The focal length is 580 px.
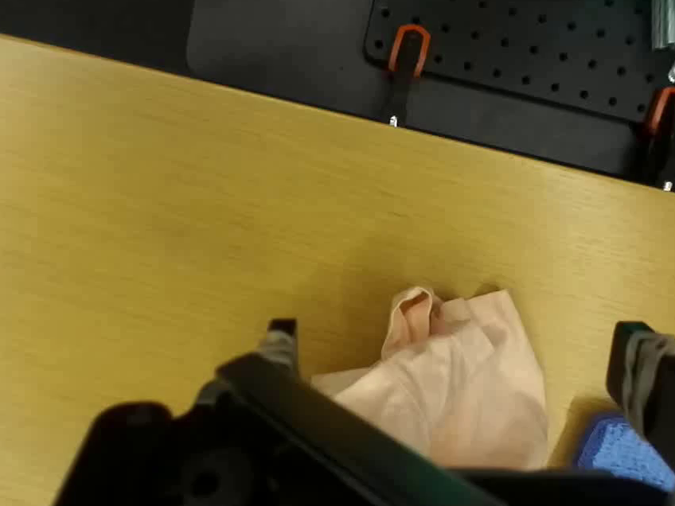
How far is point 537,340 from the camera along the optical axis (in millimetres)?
382

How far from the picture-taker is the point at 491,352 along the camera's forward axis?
1.137ft

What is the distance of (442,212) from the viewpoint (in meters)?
0.372

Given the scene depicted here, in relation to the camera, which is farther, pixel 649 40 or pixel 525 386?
pixel 649 40

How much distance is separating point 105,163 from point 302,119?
0.126m

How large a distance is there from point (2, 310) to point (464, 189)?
30.7 centimetres

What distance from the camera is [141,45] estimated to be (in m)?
0.534

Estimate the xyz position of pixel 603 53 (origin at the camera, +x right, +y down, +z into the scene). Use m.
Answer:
(0.220, -0.165, 0.482)

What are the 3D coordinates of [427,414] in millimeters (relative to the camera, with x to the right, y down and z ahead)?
(48, 86, 311)

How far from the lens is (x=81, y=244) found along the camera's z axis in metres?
0.375

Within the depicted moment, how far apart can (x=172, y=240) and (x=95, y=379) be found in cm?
10.6

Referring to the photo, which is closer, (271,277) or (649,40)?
(271,277)

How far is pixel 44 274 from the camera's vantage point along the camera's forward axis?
37.8 centimetres

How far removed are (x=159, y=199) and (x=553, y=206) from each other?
0.822 ft

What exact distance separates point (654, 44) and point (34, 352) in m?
0.525

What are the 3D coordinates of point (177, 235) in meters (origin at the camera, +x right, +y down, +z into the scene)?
(-0.102, -0.011, 0.374)

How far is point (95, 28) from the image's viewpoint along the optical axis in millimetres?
534

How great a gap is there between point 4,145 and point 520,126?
393mm

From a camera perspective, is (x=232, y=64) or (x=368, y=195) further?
(x=232, y=64)

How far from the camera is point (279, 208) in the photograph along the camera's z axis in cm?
37.2

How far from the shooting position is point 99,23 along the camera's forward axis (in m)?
0.533
